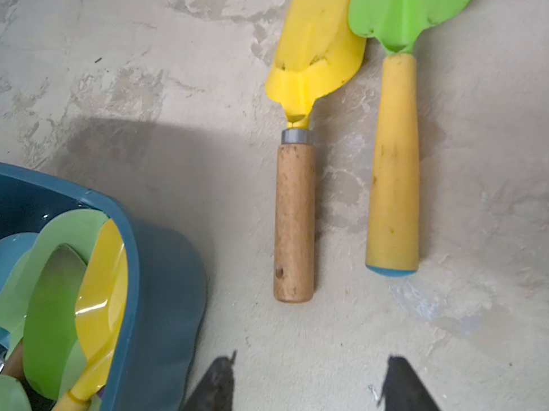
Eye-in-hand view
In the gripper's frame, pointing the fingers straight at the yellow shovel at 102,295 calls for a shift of 14cm left and 10cm down.
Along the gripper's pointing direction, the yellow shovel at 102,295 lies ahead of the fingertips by 13cm.
